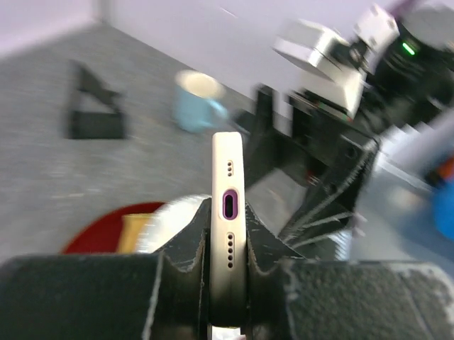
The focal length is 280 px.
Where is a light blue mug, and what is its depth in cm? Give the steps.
Position in the image: (199, 111)
Edges: (200, 73), (200, 131)
Apparent size = 131 - 73 = 58 px
Actual size ~ 12.5 cm
Depth = focal length * actual size / apparent size = 280 * 12.5 / 58 = 60.3 cm
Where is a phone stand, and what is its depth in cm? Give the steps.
Position in the image: (86, 125)
Edges: (96, 76), (96, 138)
Apparent size = 138 - 76 = 62 px
Actual size ~ 11.4 cm
Depth = focal length * actual size / apparent size = 280 * 11.4 / 62 = 51.5 cm
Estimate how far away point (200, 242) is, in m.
0.088
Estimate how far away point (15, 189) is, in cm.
42.8
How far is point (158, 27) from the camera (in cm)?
79.7
